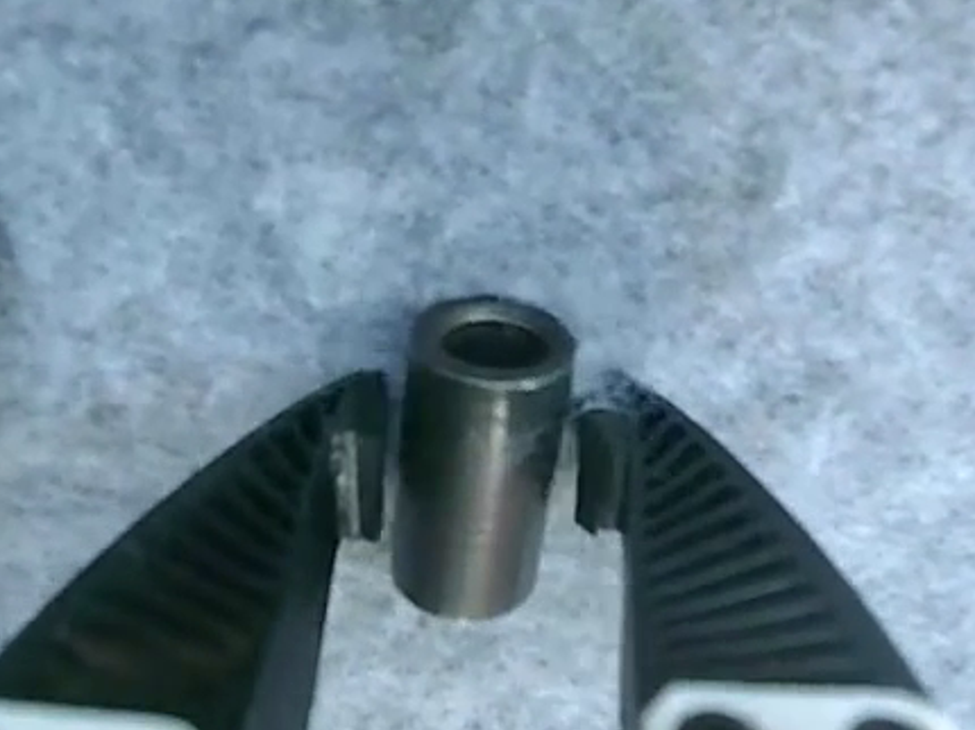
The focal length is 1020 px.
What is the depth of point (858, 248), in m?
0.109
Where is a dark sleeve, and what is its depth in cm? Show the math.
Location: (479, 470)
Edge pixels: (460, 616), (500, 297)
Apparent size = √((500 - 460)² + (616 - 297)²) = 321 px
Real size ≈ 3.5 cm
Distance = focal length × real size / apparent size = 1020 × 3.5 / 321 = 11.1 cm
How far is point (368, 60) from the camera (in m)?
0.104
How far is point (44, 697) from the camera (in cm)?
7.6
